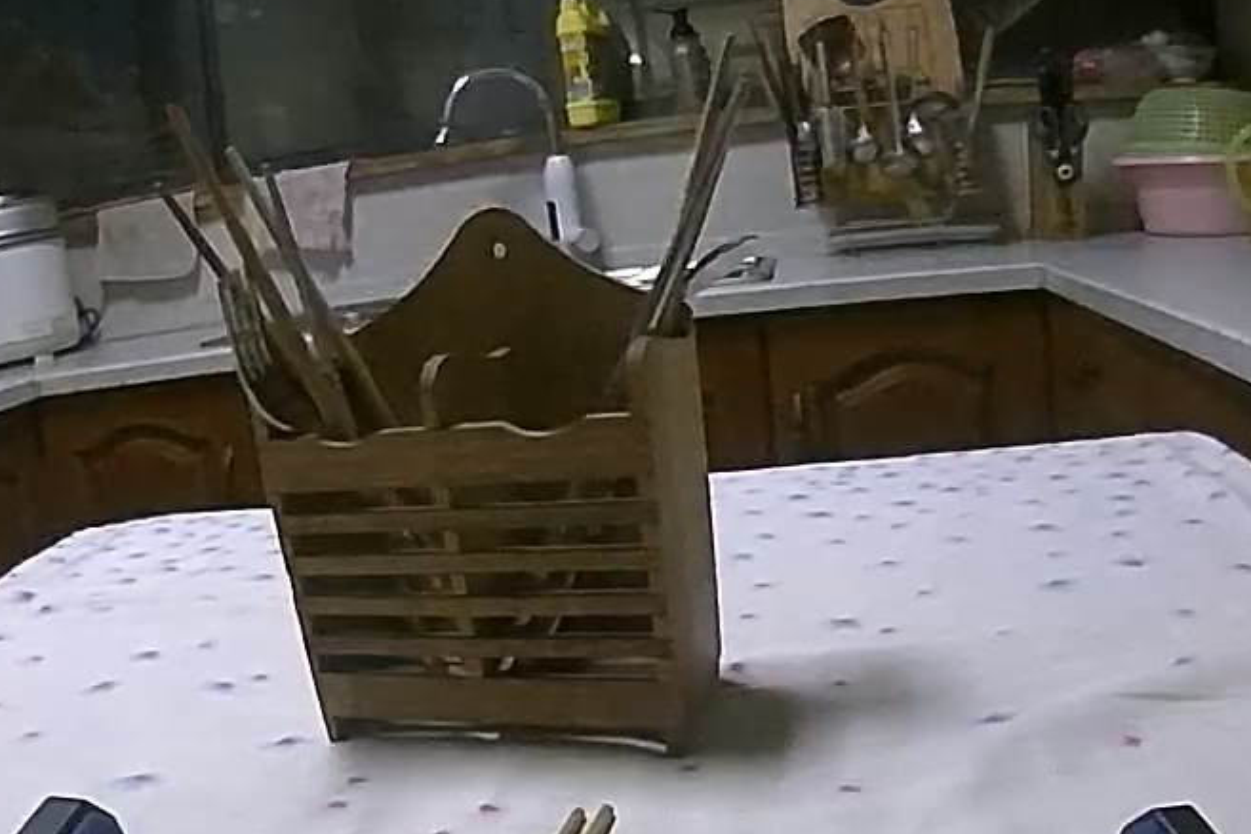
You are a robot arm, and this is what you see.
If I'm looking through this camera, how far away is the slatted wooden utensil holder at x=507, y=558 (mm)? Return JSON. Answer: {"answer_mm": 390}
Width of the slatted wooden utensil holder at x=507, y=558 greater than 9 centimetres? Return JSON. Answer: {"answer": true}
